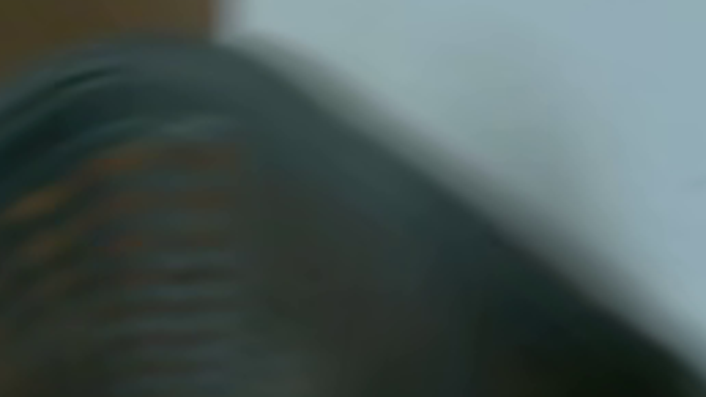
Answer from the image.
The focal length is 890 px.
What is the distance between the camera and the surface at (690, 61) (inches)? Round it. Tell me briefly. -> The distance between the lens and the surface at (690, 61) is 18in.
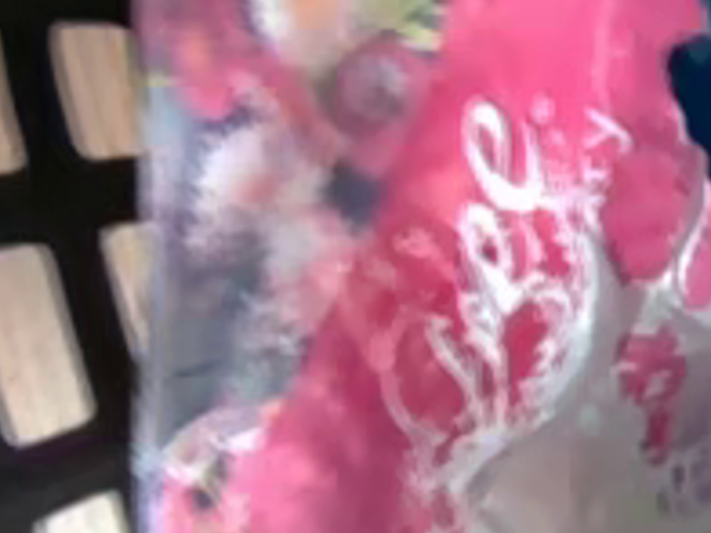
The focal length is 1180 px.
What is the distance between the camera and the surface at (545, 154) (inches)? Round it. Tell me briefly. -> The distance between the lens and the surface at (545, 154) is 5in.
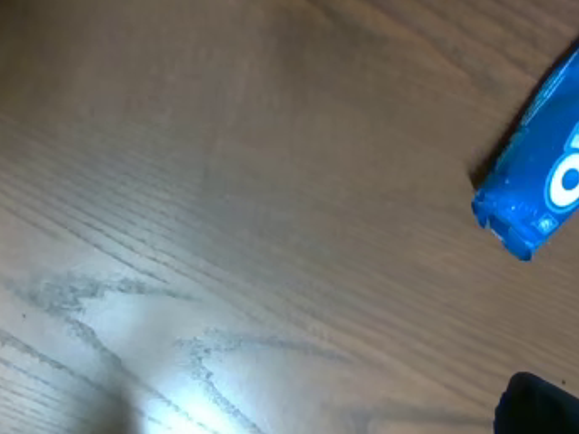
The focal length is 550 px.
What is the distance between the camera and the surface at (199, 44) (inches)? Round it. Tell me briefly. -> The distance between the lens and the surface at (199, 44) is 12in.
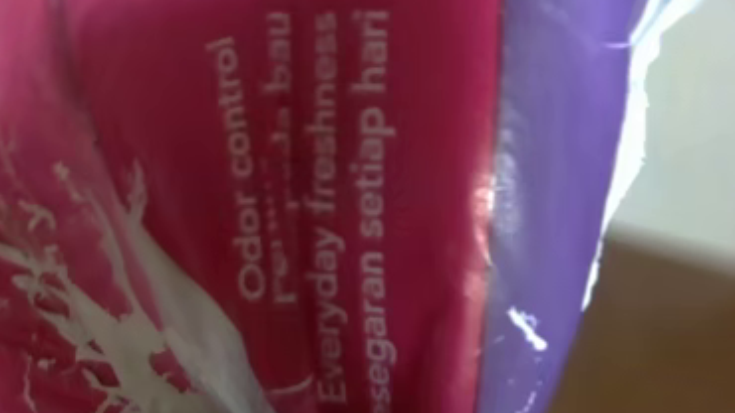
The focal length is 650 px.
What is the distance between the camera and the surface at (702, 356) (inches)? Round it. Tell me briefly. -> The distance between the lens and the surface at (702, 356) is 32in.
